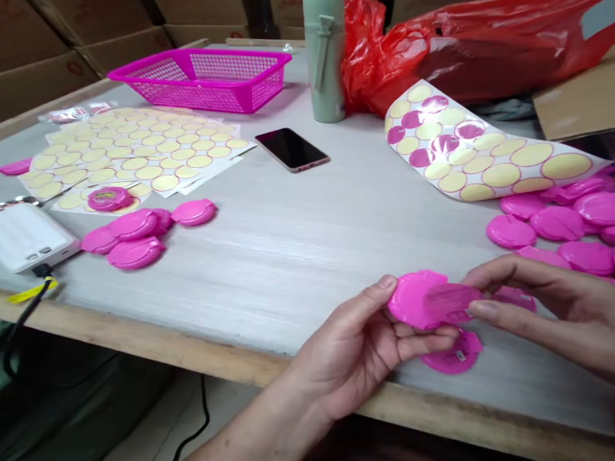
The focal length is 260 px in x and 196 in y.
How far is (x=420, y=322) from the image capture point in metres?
0.192

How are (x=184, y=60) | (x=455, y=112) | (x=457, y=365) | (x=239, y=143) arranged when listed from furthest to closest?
1. (x=184, y=60)
2. (x=239, y=143)
3. (x=455, y=112)
4. (x=457, y=365)

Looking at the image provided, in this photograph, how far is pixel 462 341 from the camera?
231 mm

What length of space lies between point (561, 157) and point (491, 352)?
0.275 meters

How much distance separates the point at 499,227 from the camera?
0.298 metres

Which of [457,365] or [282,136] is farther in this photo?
[282,136]

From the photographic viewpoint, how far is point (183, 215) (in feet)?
1.197

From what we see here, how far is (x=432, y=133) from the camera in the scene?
1.245ft

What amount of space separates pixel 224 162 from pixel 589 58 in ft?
2.080

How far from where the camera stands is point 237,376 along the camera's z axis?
23.9cm

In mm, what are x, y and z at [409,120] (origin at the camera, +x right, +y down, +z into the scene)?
(175, -252, 403)

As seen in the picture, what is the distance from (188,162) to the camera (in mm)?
448

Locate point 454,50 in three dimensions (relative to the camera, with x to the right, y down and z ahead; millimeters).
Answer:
(228, -372, 345)

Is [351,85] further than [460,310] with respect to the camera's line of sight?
Yes

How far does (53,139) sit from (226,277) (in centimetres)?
56.7

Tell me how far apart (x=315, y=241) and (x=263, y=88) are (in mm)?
498

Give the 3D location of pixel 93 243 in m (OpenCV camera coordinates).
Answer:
(-0.267, 0.018, 0.356)

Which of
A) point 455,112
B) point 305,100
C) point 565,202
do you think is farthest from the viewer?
point 305,100

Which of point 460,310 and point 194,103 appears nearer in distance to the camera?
point 460,310

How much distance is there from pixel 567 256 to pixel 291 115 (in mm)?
571

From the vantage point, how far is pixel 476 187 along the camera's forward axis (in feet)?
1.045

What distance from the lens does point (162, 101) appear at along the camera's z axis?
1.999 ft

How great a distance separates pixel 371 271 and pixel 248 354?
16.0 cm
